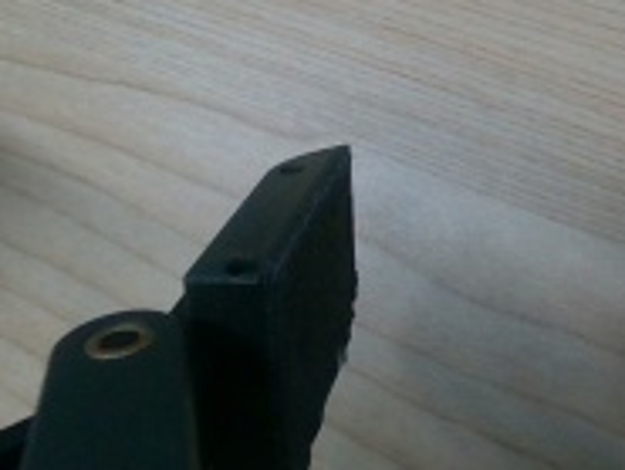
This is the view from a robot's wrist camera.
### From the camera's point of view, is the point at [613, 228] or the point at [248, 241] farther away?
point at [613, 228]

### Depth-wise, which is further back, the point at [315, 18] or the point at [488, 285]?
point at [315, 18]

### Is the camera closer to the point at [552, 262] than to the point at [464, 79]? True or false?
true

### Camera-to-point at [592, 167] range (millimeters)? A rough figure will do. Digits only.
128

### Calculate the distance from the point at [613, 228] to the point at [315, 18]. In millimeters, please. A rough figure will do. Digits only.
77

